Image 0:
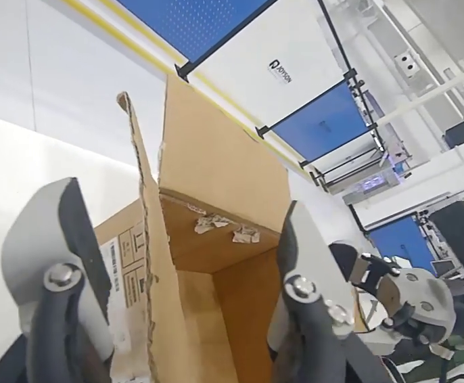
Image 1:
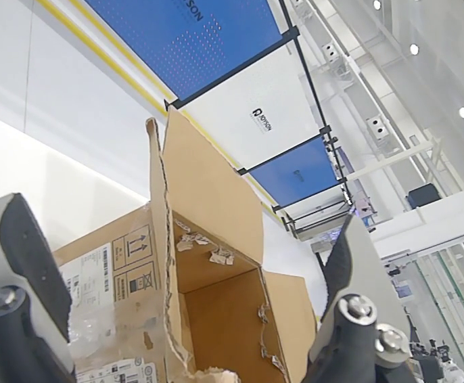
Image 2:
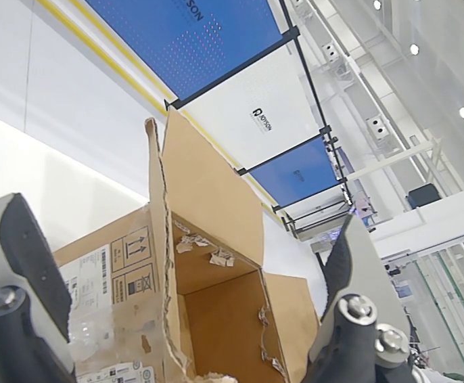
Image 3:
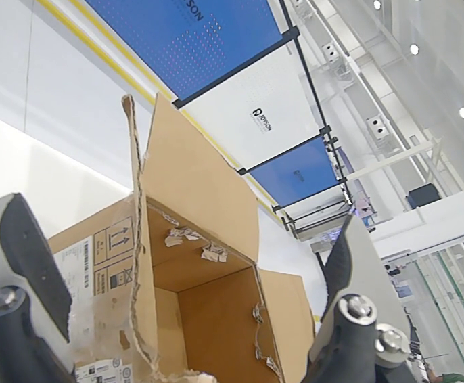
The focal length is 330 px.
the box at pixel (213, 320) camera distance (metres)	0.524
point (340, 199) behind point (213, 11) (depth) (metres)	3.377
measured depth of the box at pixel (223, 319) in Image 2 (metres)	0.528
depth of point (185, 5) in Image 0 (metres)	2.093
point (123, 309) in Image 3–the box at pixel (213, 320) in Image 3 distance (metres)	0.313
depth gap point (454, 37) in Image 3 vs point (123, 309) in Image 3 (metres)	5.768
